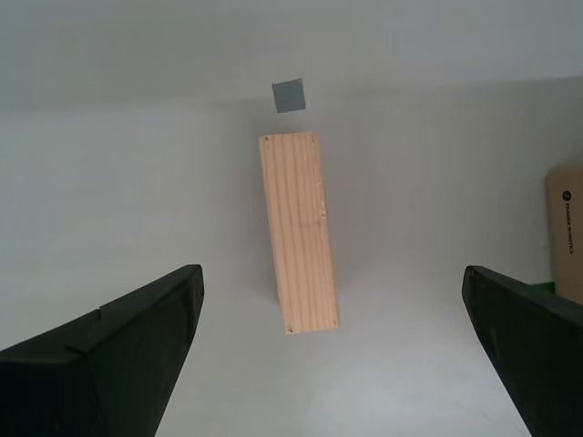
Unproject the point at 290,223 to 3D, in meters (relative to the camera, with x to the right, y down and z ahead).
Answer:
(-0.006, 0.001, 0.223)

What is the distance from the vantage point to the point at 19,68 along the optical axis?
0.882ft

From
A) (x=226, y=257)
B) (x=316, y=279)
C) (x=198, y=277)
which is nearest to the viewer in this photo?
(x=198, y=277)

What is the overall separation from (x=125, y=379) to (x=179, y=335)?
0.022 m

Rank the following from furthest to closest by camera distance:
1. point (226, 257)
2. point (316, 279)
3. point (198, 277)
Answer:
point (226, 257) → point (316, 279) → point (198, 277)

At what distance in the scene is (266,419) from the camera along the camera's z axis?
0.284 meters

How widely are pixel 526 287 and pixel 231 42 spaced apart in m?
0.262

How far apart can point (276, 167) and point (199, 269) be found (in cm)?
12.6

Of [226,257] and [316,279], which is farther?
[226,257]

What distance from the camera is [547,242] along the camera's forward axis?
29.2 centimetres

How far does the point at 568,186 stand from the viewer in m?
0.270

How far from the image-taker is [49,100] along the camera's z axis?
27.0 cm

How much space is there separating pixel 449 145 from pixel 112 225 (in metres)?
0.267

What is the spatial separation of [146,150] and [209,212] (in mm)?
67

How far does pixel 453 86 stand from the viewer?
0.283 m

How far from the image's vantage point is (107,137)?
10.75 inches

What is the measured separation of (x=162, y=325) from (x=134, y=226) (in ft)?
0.704

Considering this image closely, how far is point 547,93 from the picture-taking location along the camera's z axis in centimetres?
28.7

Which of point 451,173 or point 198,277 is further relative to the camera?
point 451,173

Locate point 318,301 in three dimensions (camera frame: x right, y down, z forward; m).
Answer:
(0.012, 0.050, 0.224)

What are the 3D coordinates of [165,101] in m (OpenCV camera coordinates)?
(-0.101, -0.090, 0.274)

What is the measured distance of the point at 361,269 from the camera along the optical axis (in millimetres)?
285
